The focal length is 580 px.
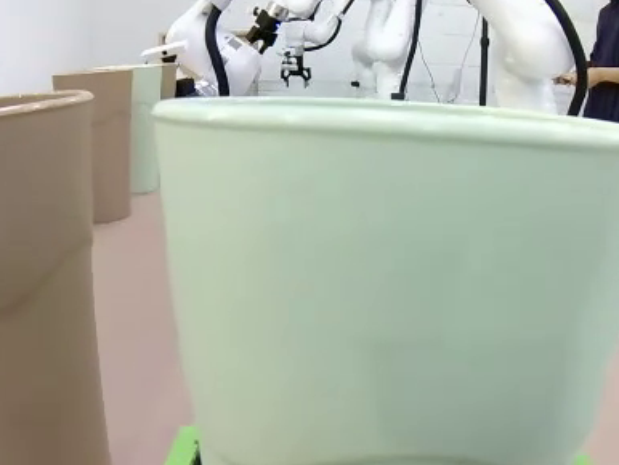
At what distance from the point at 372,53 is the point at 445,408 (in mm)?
2467

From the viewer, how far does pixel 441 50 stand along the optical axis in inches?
134.02

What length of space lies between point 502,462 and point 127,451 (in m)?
0.217

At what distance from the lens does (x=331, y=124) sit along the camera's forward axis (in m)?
0.056

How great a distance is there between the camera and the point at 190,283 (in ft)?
0.233

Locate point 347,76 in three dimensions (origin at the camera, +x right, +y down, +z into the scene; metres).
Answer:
(0.212, -0.888, 3.216)

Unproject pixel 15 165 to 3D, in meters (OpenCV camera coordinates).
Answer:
(-0.077, -0.018, 0.138)

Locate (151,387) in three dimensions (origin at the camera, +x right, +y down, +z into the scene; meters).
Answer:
(-0.086, 0.084, 0.301)

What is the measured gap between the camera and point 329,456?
71 millimetres

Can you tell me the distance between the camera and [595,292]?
0.214 ft

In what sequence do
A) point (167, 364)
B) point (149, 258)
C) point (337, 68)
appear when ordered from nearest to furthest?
point (167, 364), point (149, 258), point (337, 68)

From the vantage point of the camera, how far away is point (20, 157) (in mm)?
138

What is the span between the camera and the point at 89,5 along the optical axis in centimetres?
319.5

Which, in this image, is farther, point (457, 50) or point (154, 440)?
point (457, 50)

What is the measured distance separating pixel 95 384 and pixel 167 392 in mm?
115

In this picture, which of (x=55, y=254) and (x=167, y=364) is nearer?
(x=55, y=254)

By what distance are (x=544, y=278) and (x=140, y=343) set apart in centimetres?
32.3

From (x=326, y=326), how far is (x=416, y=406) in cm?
1.6

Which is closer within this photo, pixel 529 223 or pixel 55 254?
pixel 529 223

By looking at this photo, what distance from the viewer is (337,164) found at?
5.7cm

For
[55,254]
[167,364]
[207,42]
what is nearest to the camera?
[55,254]

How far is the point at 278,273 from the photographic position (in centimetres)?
6.3

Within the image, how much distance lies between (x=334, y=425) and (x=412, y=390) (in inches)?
0.43
